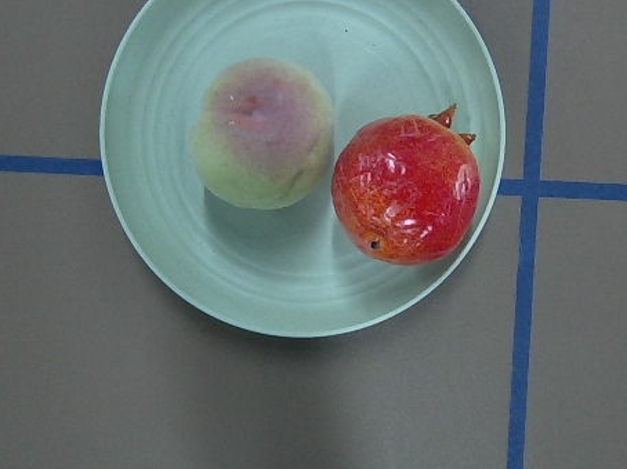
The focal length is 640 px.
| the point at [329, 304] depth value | 15.0 inches. |
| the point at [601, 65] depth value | 14.6 inches. |
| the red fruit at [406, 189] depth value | 11.8 inches. |
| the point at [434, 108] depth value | 14.8 inches. |
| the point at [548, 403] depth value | 15.2 inches. |
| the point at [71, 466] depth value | 16.3 inches. |
